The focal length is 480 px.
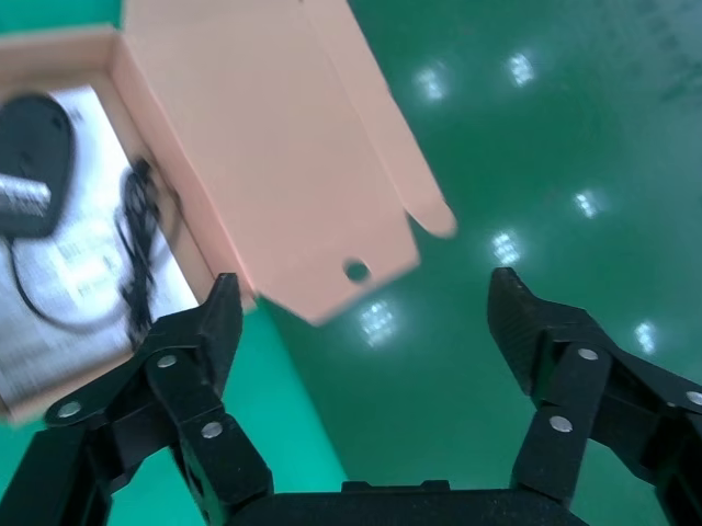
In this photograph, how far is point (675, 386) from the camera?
10.2 centimetres

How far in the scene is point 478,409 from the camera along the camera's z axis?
57.3 centimetres

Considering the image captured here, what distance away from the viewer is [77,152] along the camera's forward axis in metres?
0.37

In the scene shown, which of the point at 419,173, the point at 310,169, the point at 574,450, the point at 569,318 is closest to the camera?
the point at 574,450

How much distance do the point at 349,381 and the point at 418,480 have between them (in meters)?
0.13

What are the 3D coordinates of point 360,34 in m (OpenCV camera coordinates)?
(0.009, -0.241, 0.506)

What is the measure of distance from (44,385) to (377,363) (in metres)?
0.30

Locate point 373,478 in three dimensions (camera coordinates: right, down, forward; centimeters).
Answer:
(2.2, 21.0, 46.2)

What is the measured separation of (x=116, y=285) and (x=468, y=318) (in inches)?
16.13

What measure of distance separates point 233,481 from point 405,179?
1.450 feet

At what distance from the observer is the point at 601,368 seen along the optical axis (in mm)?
103

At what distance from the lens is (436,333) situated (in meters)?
0.56

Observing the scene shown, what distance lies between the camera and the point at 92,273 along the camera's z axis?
359 millimetres

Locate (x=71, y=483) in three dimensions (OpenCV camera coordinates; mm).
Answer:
(-46, 37, 77)

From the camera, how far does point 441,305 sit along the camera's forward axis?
57.9 cm

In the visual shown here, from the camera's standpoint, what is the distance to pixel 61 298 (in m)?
0.34

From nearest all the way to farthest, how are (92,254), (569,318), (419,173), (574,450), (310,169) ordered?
(574,450)
(569,318)
(92,254)
(310,169)
(419,173)

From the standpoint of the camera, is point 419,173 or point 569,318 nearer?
point 569,318

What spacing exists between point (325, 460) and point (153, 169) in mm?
302

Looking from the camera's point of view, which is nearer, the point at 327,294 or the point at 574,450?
the point at 574,450

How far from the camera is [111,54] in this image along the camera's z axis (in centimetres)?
39.4

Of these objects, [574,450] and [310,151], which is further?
[310,151]

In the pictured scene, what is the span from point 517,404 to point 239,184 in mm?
452
